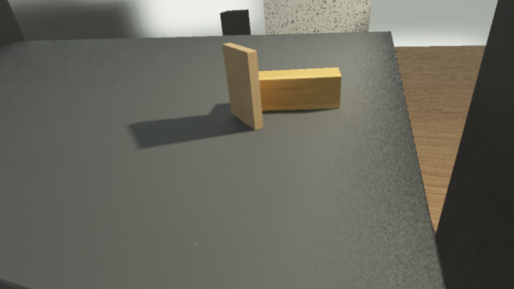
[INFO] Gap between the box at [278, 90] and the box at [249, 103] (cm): 1.3
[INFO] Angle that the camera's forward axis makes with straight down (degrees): 61
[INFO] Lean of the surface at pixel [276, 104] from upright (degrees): 0
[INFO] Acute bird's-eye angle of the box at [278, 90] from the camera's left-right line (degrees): 7
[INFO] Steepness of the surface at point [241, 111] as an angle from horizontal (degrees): 90
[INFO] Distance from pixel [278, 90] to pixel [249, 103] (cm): 7.2
